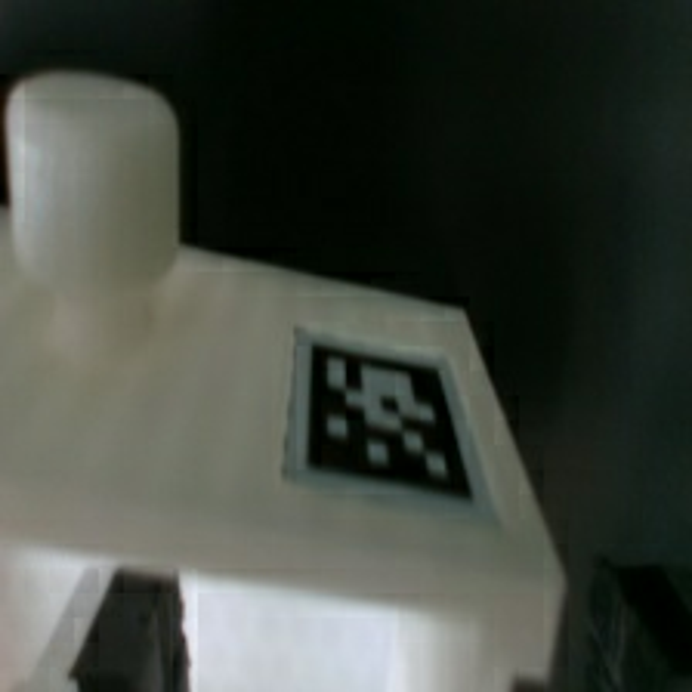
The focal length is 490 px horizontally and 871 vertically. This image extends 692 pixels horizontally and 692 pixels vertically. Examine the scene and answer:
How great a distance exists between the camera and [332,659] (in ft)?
0.349

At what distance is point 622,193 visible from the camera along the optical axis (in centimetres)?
8.8

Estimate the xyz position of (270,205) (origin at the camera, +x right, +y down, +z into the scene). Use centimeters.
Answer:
(-1.4, -1.3, 8.6)

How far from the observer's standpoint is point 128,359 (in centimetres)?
6.3

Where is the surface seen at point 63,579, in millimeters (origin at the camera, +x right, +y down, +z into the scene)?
(-58, 27, 99)

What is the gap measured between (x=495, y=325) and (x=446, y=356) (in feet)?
0.058

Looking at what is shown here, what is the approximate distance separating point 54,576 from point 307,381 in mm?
67

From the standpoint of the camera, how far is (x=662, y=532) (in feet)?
0.340

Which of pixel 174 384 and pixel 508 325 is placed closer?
pixel 174 384

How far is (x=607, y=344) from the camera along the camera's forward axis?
0.094 m

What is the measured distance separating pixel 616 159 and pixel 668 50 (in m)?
0.013

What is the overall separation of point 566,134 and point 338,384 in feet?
0.161

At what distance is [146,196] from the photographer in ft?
0.190

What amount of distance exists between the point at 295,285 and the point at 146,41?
33 mm

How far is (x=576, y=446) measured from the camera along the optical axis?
0.323ft

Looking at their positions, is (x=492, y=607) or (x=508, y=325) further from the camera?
(x=508, y=325)

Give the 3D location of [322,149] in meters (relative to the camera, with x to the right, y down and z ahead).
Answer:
(-0.005, -0.019, 0.085)

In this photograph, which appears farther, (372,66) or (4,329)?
(372,66)

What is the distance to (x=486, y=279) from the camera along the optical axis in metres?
0.091

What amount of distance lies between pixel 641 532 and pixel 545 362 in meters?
0.032

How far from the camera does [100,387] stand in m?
0.058
